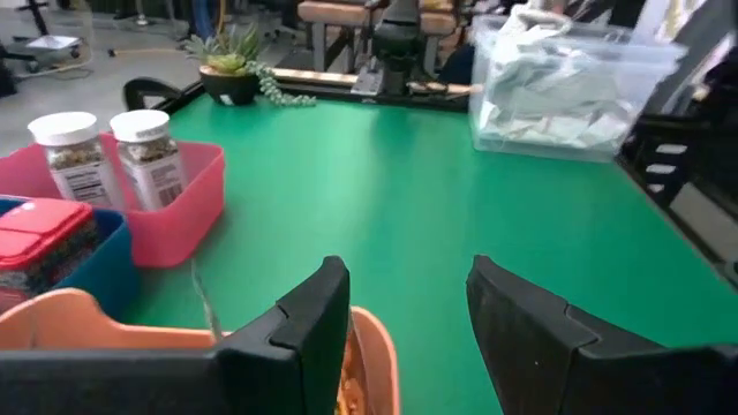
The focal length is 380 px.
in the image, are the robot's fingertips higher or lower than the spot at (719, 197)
lower
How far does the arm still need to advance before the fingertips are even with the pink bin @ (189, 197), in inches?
8.9
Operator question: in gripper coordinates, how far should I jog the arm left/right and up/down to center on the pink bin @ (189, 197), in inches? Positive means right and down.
(-7.0, 1.9)
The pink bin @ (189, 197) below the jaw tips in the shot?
no
